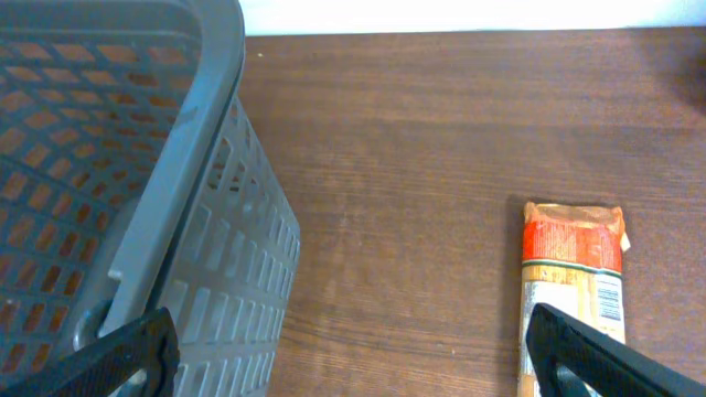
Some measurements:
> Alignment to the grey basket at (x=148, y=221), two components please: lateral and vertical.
Move 2.7 in to the left and 0.5 in up to align with the grey basket.
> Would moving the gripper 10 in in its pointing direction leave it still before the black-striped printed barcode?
Nope
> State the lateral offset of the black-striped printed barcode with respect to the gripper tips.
About 8.9 in to the right.
